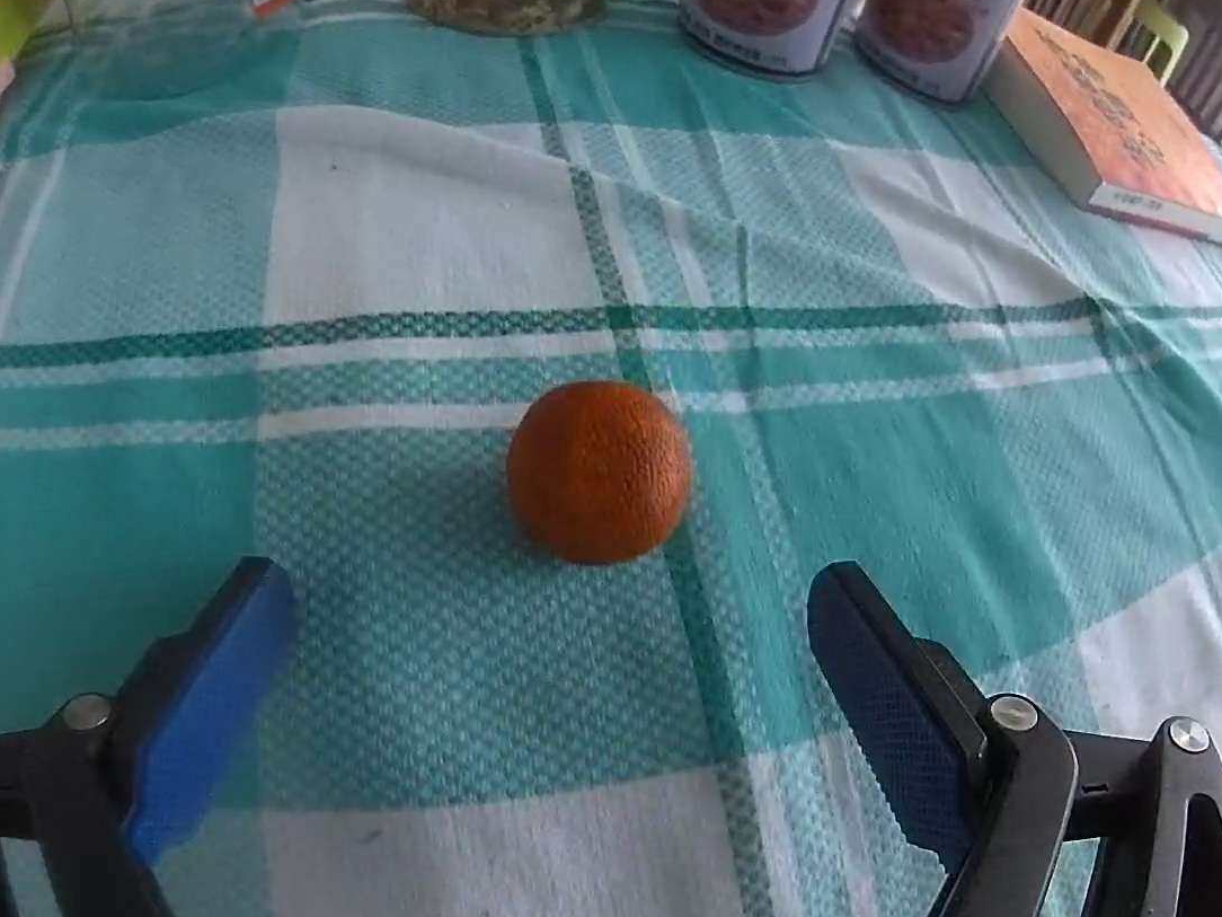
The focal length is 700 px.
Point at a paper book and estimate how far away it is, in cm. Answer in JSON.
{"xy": [1123, 134], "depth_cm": 23.7}
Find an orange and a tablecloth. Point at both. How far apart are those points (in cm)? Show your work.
Orange: at (598, 469), depth ≈ 11.0 cm
Tablecloth: at (444, 215), depth ≈ 16.9 cm
Gap across the image ≈ 6.4 cm
Depth gap = 16.9 - 11.0 = 5.9 cm
Total distance = √(gap across the image² + depth gap²) = √(6.4² + 5.9²) = 8.7 cm
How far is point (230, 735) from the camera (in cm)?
8.0
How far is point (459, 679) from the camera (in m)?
0.110
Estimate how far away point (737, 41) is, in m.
0.230
